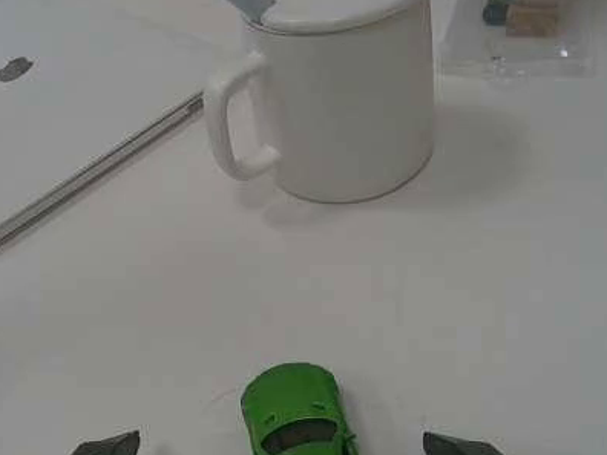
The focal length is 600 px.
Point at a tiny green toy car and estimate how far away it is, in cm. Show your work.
Location: (302, 443)
Edge pixels: (252, 449), (345, 423)
Size in the image = √((345 - 252)² + (449 - 423)²) = 97 px
True size ≈ 3.4 cm
Distance from the camera = focal length × true size / size in the image = 600 × 3.4 / 97 = 21.0 cm
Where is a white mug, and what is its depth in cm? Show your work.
Location: (341, 75)
Edge pixels: (224, 69), (433, 69)
Size in the image = 433 - 224 = 209 px
True size ≈ 9.8 cm
Distance from the camera = focal length × true size / size in the image = 600 × 9.8 / 209 = 28.1 cm
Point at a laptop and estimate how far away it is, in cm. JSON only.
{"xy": [31, 95], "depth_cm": 42.4}
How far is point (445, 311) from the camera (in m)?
0.257
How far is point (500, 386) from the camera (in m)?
0.231
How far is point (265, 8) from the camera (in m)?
0.253
